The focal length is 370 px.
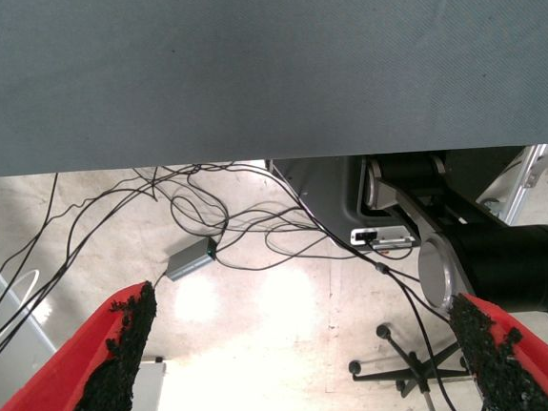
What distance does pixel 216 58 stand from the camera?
0.182m

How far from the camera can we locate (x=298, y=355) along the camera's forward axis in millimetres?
1967

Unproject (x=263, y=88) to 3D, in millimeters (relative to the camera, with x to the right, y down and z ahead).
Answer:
(-6, -60, 193)

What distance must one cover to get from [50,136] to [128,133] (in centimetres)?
4.3

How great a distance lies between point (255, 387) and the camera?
2162 mm

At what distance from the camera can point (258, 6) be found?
170 millimetres

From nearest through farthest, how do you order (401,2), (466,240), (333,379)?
(401,2), (466,240), (333,379)

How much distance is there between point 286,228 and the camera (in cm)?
142.2

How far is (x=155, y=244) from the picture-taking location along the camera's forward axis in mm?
1439

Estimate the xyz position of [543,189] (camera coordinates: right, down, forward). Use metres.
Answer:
(0.988, -0.059, 1.358)

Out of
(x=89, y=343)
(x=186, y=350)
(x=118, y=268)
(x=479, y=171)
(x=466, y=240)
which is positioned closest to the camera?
(x=89, y=343)

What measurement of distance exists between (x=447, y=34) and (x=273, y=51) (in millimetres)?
85

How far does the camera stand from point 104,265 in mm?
1497

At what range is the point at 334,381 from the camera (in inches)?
85.15

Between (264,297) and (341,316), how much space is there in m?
0.404

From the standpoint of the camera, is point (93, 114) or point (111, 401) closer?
point (111, 401)

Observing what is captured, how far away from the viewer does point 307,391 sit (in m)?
2.224

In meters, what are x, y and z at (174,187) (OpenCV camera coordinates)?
(-0.343, -0.062, 1.281)

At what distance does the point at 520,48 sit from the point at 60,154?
251 millimetres

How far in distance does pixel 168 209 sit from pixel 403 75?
1.234 metres

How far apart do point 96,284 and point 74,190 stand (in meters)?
0.495

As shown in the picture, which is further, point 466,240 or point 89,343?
point 466,240
